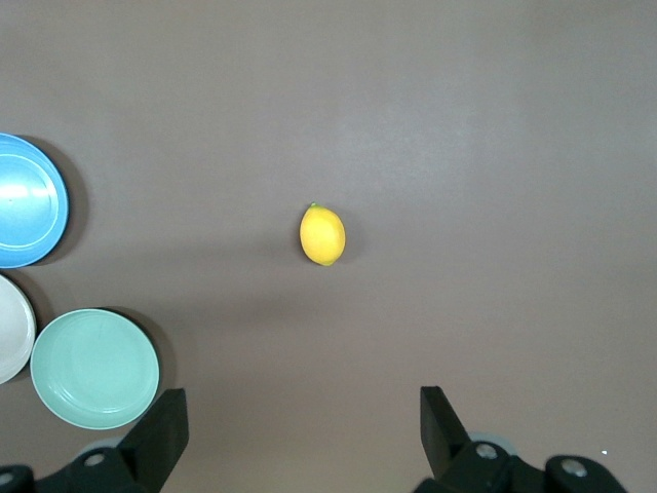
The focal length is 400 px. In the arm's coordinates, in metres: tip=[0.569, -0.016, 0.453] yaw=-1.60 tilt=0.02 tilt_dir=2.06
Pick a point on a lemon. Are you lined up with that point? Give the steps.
Lemon: at (323, 235)
Spot straight below the gripper: (325, 254)
Gap right in the image ~ -0.002 m
Gap up in the image ~ 0.028 m
Image right, in the arm's axes = (cos(yaw), sin(yaw)) = (cos(-1.60), sin(-1.60)) = (-0.029, -1.000)
Image up, in the arm's axes = (-sin(yaw), cos(yaw)) = (1.000, -0.029)
Move = gap right * image right + gap up * image up = -0.002 * (-0.029, -1.000) + 0.028 * (1.000, -0.029) = (0.028, 0.001) m
Target = tip + move = (0.569, -0.016) + (0.028, 0.001) = (0.597, -0.015) m
Distance to move = sqrt(0.028**2 + 0.001**2) = 0.028 m
Lined up (within 0.02 m)? 0.028 >= 0.02, so no
